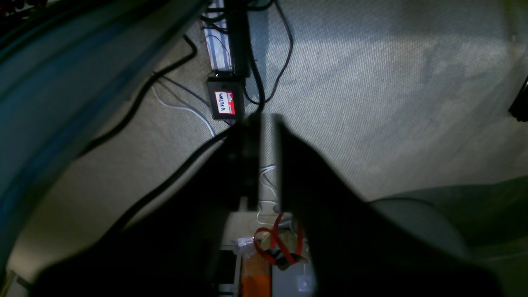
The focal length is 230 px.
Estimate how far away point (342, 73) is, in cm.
77.1
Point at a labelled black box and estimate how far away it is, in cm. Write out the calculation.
Location: (224, 103)
Edges: (209, 98), (243, 97)
Apparent size = √((243 - 209)² + (98 - 97)²) = 34 px
Actual size ≈ 10.3 cm
Distance from the camera = focal length × actual size / apparent size = 230 × 10.3 / 34 = 69.7 cm
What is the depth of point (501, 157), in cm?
103.7
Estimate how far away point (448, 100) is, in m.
0.836
